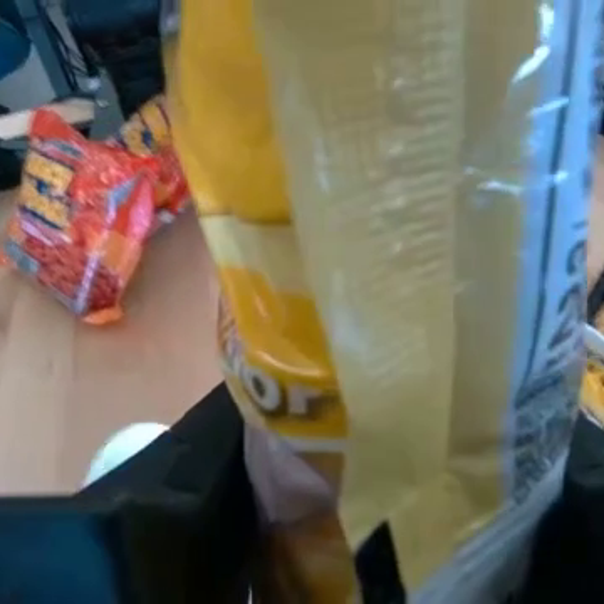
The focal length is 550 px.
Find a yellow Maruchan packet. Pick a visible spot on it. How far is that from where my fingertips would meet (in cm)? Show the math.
Where the fingertips would meet: at (344, 395), depth ≈ 10.9 cm
Yellow Maruchan packet: at (383, 118), depth ≈ 4.8 cm
Ahead = object depth − fingertip depth = 4.8 − 10.9 = -6.1 cm
Right of the fingertips ≈ -0.2 cm
Down from the fingertips ≈ -3.5 cm
Straight-line distance = √(ahead² + right² + down²) = √((-6.1)² + (-0.2)² + (-3.5)²) = 7.0 cm
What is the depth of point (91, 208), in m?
0.35
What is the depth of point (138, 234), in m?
0.35
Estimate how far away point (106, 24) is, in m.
0.44
